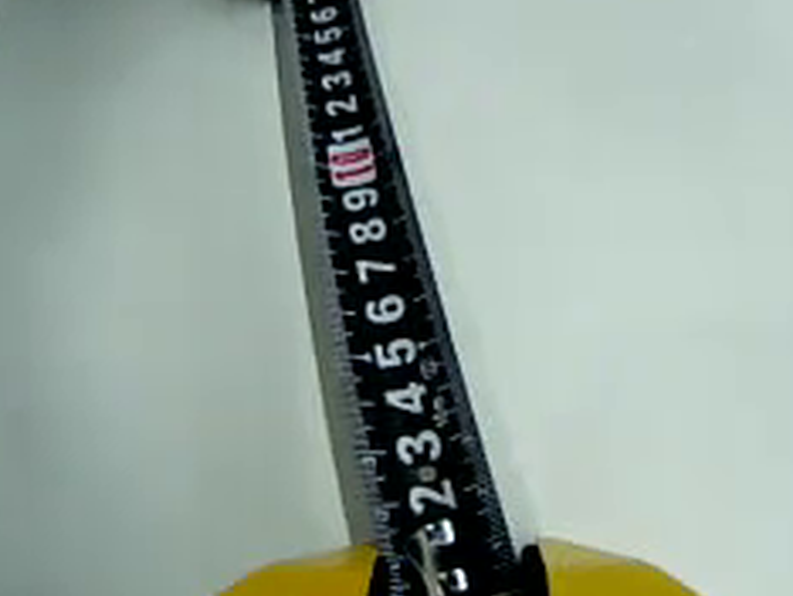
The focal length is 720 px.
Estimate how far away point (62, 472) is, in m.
0.135
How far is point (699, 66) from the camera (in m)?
0.203
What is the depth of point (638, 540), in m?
0.126
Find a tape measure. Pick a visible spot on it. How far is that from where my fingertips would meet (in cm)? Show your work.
Where the fingertips would meet: at (456, 542), depth ~ 12.5 cm
Tape measure: at (421, 489), depth ~ 12.2 cm
Ahead = object depth - fingertip depth = 12.2 - 12.5 = -0.3 cm
Right of the fingertips ~ -0.6 cm
Down from the fingertips ~ -1.2 cm
Total distance = sqrt(ahead**2 + right**2 + down**2) = sqrt((-0.3)**2 + (-0.6)**2 + (-1.2)**2) = 1.4 cm
